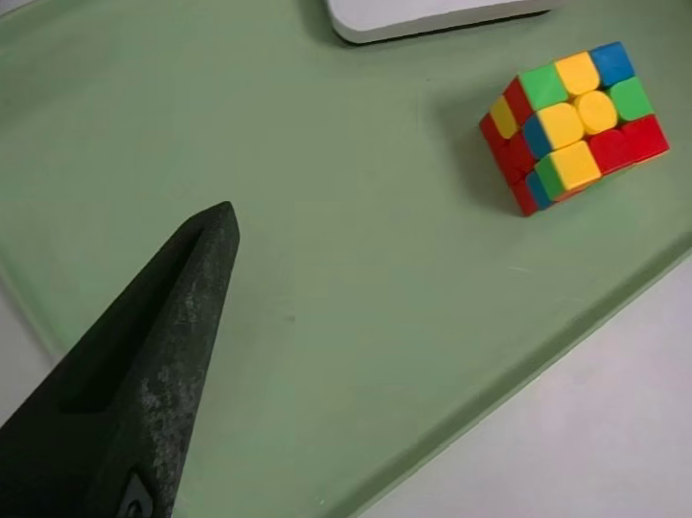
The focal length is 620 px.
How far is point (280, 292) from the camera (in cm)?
28.5
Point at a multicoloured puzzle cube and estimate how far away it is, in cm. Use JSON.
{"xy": [568, 123], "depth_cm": 26.5}
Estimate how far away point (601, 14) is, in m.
0.343
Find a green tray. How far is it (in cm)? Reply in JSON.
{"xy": [164, 94], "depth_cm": 28.8}
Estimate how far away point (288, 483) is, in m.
0.273
